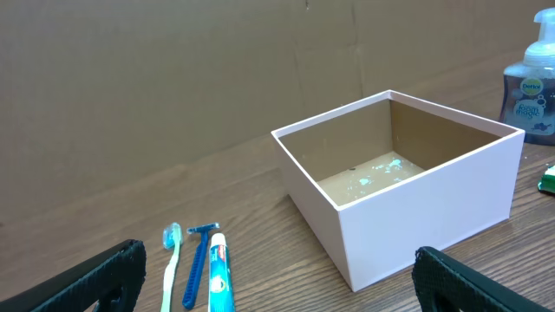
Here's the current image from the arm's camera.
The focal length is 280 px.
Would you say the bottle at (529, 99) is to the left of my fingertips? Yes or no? No.
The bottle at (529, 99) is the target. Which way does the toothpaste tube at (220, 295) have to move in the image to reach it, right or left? right
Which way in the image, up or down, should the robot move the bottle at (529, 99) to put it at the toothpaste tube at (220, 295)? down
